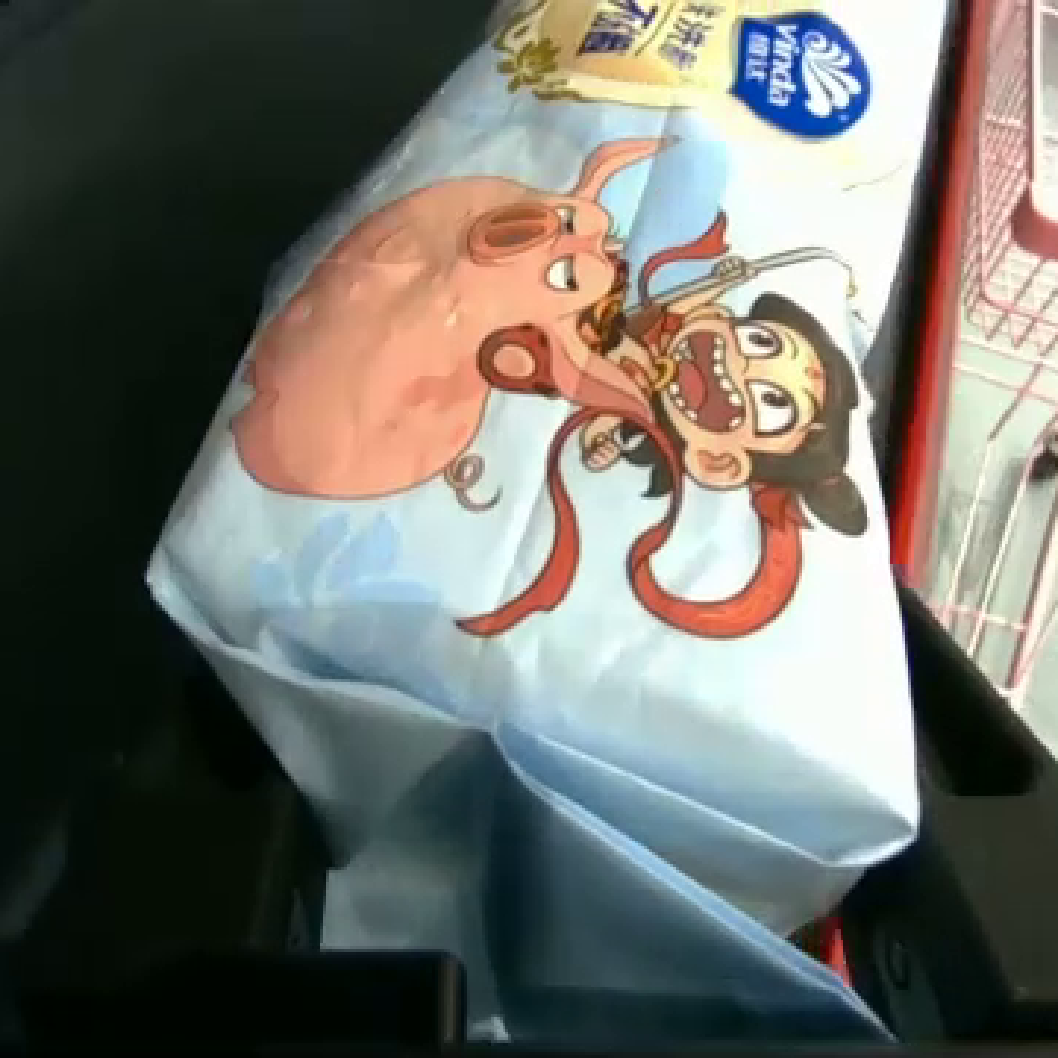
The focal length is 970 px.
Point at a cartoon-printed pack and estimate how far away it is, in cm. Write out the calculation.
Location: (521, 562)
Opposite edges: (176, 503), (878, 524)
Size in pixels = √((878 - 176)² + (524 - 503)²) = 702 px
True size ≈ 6.4 cm
Depth = focal length × true size / size in pixels = 970 × 6.4 / 702 = 8.8 cm
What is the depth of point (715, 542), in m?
0.082
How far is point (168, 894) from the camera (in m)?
0.073
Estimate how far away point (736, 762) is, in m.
0.074
